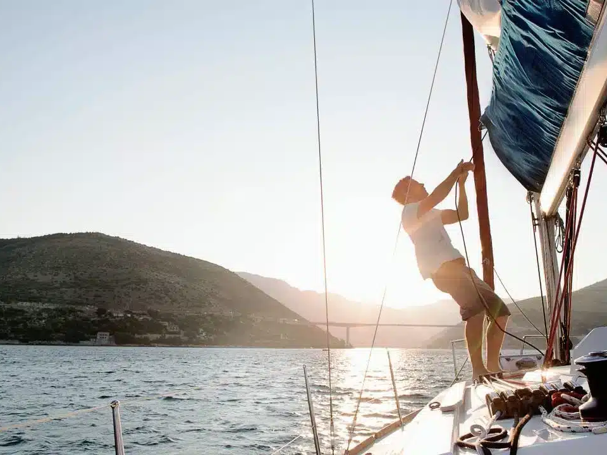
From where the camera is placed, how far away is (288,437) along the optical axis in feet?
36.8

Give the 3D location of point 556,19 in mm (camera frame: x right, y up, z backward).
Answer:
(1000, 824, -2054)

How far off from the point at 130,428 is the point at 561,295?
13.2 m

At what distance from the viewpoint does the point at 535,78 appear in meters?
2.60

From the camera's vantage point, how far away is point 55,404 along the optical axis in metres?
22.1

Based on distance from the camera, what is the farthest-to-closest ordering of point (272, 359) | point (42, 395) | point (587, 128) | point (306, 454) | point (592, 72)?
1. point (272, 359)
2. point (42, 395)
3. point (306, 454)
4. point (587, 128)
5. point (592, 72)

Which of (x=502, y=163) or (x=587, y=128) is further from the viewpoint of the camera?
(x=502, y=163)

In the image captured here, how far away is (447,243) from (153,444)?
400 inches

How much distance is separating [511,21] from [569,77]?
0.37m

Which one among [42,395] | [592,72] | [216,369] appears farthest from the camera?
[216,369]

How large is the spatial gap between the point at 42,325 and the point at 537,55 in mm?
87010

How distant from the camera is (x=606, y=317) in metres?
43.4

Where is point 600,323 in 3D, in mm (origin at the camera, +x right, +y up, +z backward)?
(23178, -7500, -40718)

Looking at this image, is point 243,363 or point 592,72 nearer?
point 592,72

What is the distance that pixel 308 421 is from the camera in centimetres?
1380

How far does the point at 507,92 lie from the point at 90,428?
14250 mm

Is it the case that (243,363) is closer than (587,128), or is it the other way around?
(587,128)

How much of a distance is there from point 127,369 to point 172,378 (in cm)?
1108

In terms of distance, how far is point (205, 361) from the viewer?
54.9 metres

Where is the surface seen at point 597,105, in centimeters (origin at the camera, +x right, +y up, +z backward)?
(130, 54, -231)

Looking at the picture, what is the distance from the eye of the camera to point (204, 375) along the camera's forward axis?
35890 mm

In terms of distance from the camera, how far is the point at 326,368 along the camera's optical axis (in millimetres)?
48954

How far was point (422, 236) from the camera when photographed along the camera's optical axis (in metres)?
3.43
